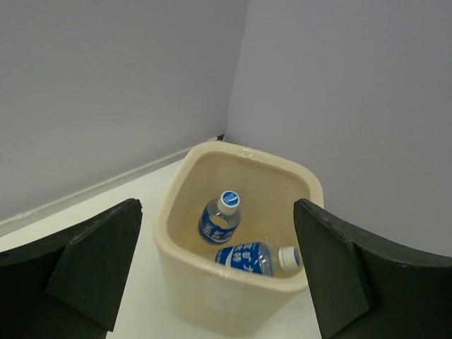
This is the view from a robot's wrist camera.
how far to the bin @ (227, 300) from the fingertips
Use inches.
Roughly 8.4 inches
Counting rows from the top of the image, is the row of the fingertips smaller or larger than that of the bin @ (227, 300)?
Smaller
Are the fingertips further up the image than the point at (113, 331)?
Yes
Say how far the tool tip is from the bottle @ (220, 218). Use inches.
Roughly 10.8 inches
